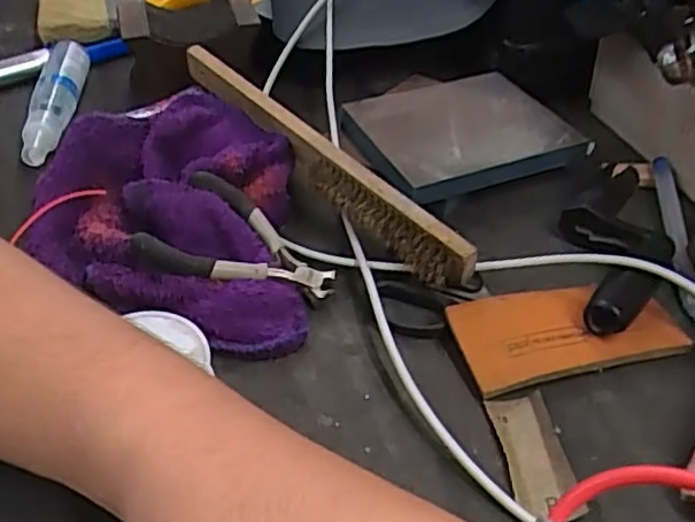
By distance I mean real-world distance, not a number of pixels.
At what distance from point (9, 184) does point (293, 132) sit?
0.188m

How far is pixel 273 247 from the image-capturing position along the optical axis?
0.366m

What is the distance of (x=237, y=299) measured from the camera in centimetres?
32.9

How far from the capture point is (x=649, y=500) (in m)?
0.283

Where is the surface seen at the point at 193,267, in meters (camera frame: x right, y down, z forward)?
(-0.074, 0.003, 0.332)

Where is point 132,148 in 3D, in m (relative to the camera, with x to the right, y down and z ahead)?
(-0.125, -0.065, 0.401)

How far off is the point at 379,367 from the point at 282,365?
0.046 m

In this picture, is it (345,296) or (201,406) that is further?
(345,296)

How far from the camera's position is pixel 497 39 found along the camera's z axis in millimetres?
506

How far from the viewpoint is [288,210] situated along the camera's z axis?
394 millimetres

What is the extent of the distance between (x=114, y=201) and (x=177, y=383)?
202 millimetres

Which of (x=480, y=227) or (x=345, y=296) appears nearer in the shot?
(x=345, y=296)

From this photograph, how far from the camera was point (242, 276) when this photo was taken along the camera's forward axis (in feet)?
1.119

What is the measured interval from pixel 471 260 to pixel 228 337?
122 mm

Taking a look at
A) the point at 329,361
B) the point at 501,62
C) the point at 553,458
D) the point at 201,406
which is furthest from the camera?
the point at 501,62

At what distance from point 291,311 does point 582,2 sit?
27.7 centimetres

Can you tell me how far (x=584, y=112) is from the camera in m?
0.523

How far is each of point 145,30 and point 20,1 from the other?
0.789 feet

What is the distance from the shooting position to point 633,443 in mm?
301

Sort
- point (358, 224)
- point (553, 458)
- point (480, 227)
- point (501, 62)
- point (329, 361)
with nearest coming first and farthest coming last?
1. point (553, 458)
2. point (329, 361)
3. point (358, 224)
4. point (480, 227)
5. point (501, 62)

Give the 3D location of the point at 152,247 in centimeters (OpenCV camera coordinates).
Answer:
(-9.3, -0.6, 33.0)

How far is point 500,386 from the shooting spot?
31.3 centimetres

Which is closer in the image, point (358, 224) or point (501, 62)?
point (358, 224)
